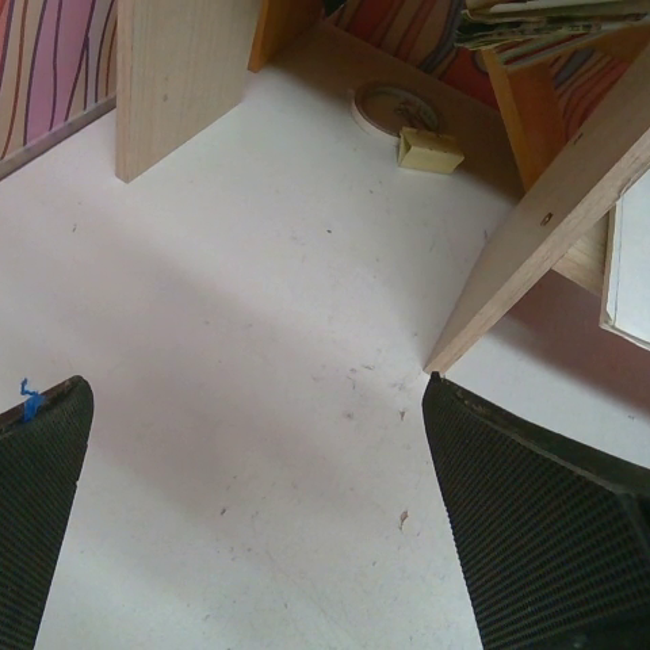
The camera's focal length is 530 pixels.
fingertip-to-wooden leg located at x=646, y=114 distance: 8 inches
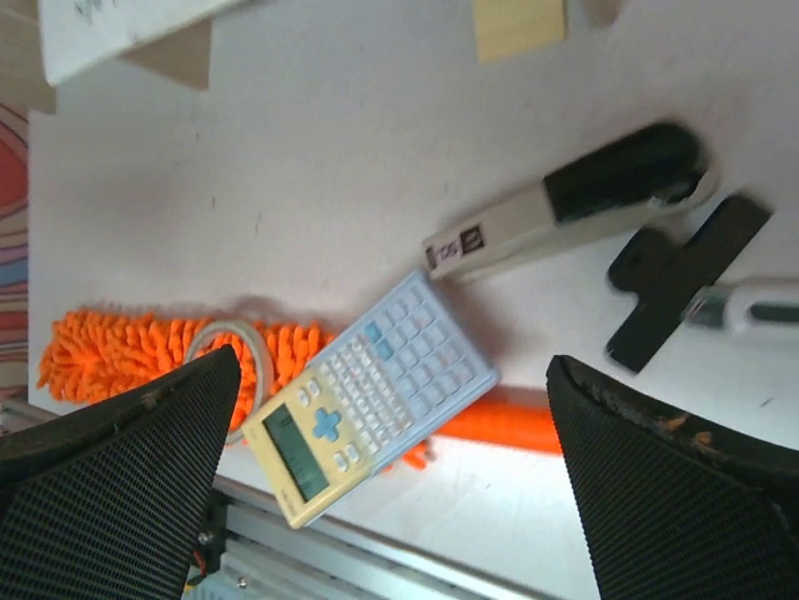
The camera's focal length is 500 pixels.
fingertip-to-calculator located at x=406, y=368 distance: 5 inches
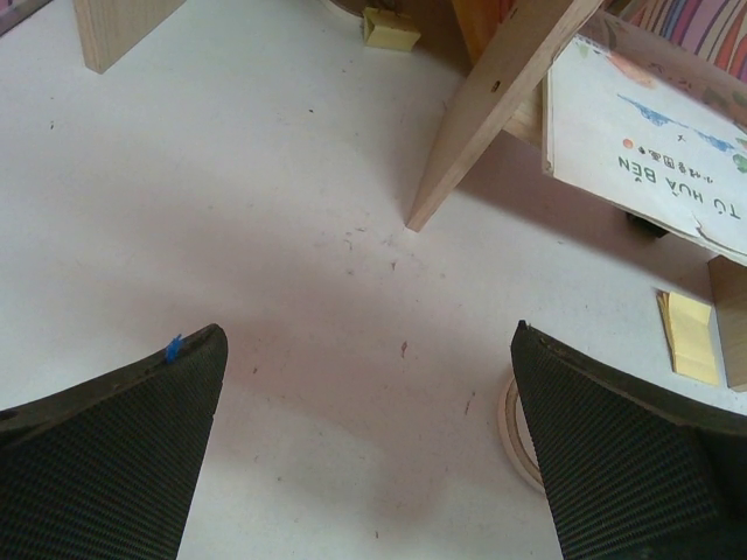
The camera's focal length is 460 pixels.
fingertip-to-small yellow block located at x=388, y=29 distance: 15 inches
